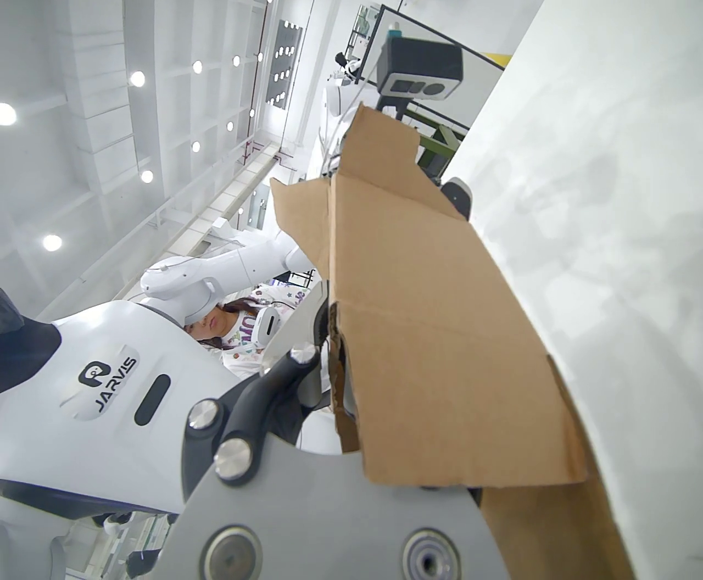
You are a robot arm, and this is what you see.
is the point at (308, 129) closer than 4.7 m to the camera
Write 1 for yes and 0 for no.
0
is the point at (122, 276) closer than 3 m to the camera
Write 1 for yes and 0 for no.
0
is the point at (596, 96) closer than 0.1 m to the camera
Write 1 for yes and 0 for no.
0
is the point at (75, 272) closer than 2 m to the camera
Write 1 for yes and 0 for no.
0
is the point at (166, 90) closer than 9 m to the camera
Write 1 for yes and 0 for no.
1
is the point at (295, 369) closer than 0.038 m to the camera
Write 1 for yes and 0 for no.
0
